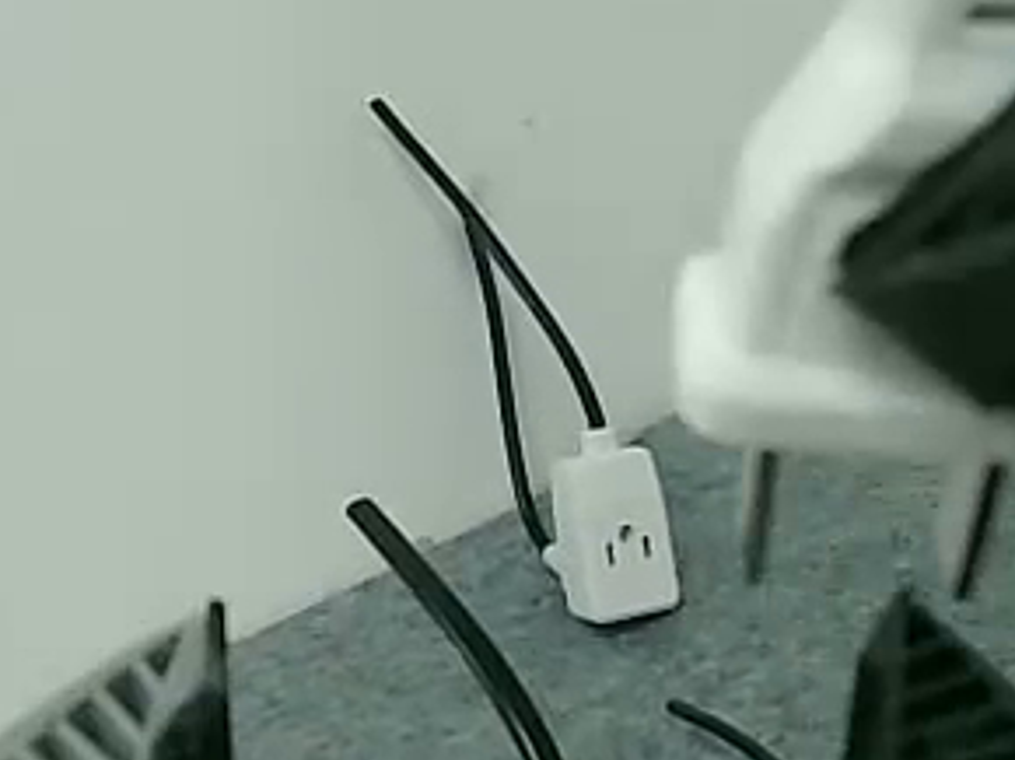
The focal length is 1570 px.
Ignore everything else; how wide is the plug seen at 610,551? Probably around 3.5cm.
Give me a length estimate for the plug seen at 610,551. I'd guess 5.7cm.
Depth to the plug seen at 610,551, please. It's about 47.6cm away.
